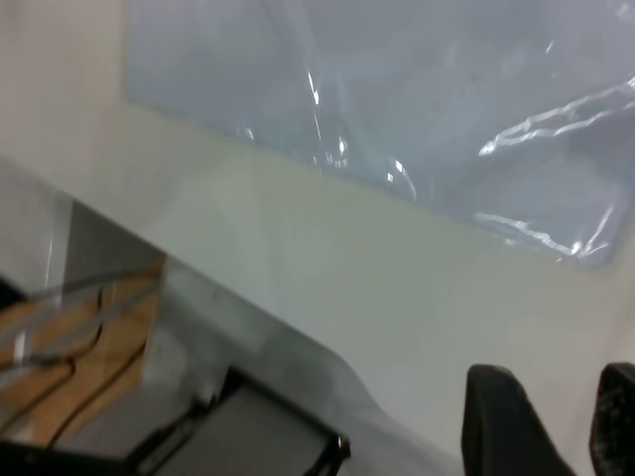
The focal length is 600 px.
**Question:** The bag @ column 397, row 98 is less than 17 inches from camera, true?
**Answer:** Yes.

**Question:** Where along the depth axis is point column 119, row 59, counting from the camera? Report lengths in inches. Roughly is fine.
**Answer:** 16

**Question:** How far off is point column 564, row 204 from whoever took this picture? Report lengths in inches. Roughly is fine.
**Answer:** 12

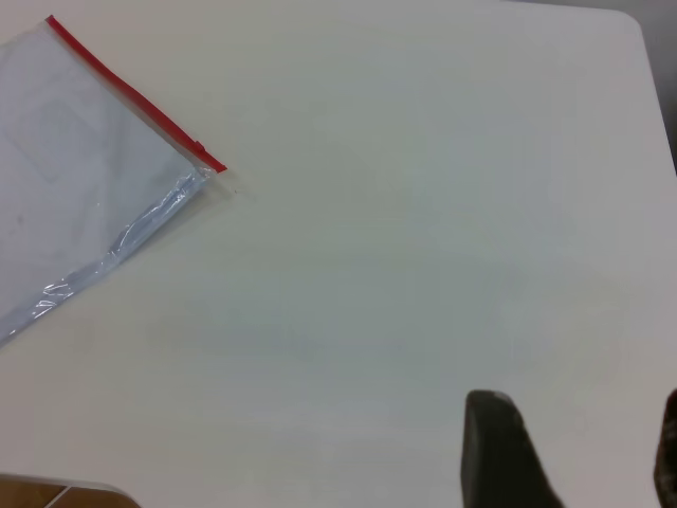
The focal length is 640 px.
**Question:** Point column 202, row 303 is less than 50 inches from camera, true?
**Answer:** Yes.

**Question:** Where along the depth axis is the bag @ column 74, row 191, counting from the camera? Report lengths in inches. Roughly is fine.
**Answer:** 23

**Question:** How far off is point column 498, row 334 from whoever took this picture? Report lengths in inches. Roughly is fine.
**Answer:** 20

